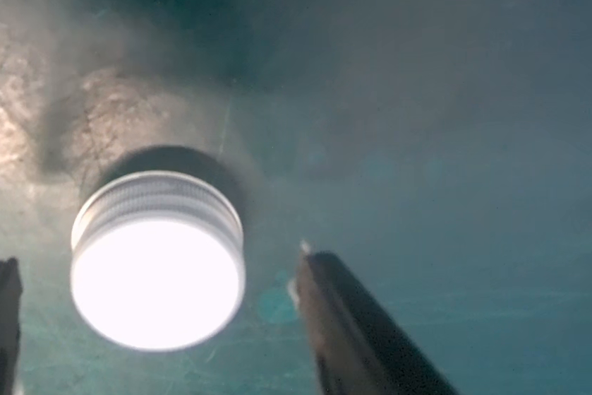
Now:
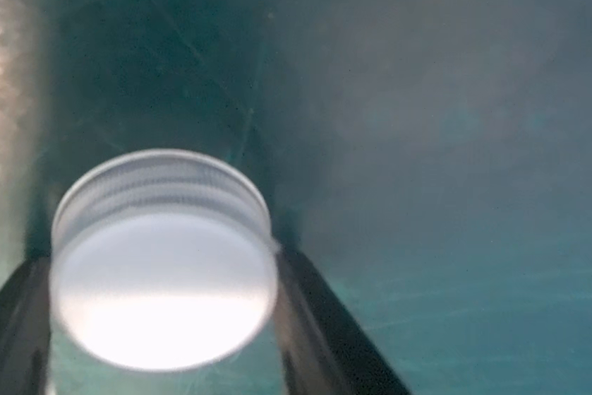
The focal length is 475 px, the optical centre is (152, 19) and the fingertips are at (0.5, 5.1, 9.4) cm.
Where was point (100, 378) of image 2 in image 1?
[97, 372]
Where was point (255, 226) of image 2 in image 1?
[231, 236]
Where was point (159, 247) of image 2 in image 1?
[156, 247]
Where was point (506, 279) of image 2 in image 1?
[427, 295]
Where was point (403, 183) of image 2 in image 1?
[341, 208]
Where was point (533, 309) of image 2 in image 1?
[452, 323]
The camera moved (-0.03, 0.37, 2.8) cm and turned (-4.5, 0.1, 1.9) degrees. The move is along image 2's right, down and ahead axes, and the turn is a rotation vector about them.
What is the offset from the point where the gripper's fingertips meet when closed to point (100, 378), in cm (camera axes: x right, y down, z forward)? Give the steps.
Same point in image 1: (97, 372)
Lens distortion: small
Without the rotation = (97, 372) rotated by (4.5, -0.1, -1.9) degrees = (110, 319)
Disparity in y = 319 − 378 = -59 px
Pixels from centre = 319 − 19 = 300 px
Depth = (focal length × move down − pixels from centre × move ahead) ÷ disparity = (475 × 0.37 − 300 × 2.8) ÷ (-59) = (175.75 − 840) ÷ (-59) = -664.25 ÷ (-59) = 11.3 cm
Right of the camera ≈ -1.2 cm
Down from the camera ≈ 8.0 cm
From the fingertips = (right, down, depth) − fingertips = (-1.2, 8.0, 11.3) − (0.5, 5.1, 9.4) = (-1.7, 2.9, 1.9) cm
If I closed now, would that point be between the fingertips? no
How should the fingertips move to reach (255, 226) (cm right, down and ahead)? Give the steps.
Same point in image 1: (231, 236)
Lens distortion: small, but non-square pixels can throw off triangulation
Depth ≈ 7.8 cm
Right of the camera ≈ 1.7 cm
Down from the camera ≈ 3.2 cm
From the fingertips = (right, down, depth) − fingertips = (1.7, 3.2, 7.8) − (0.5, 5.1, 9.4) = (1.2, -1.9, -1.6) cm
If I closed now, would that point be between the fingertips? no
